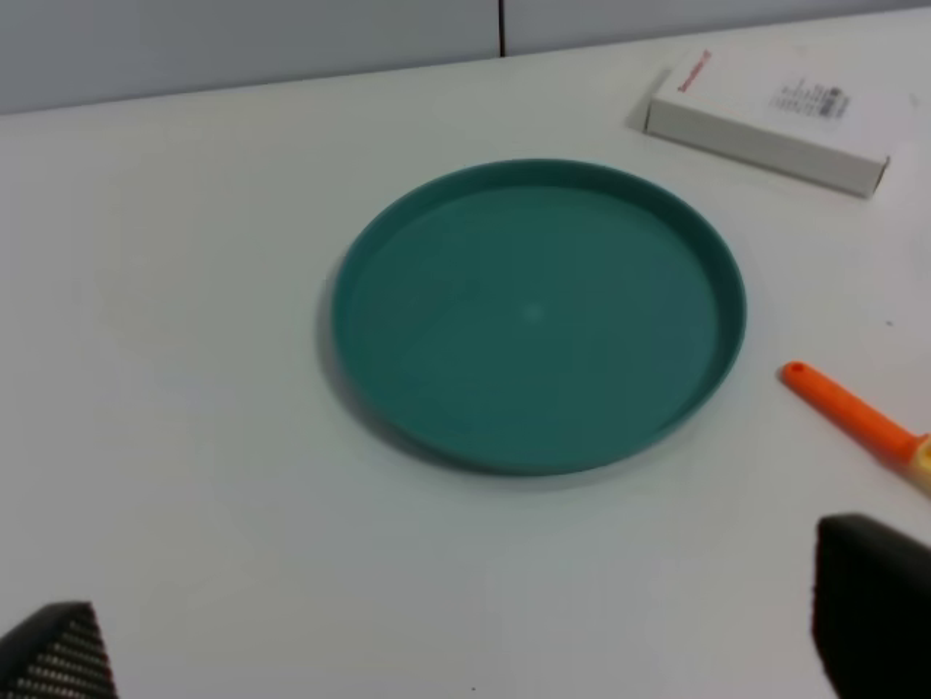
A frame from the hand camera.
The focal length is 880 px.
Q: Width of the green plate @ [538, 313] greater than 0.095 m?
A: Yes
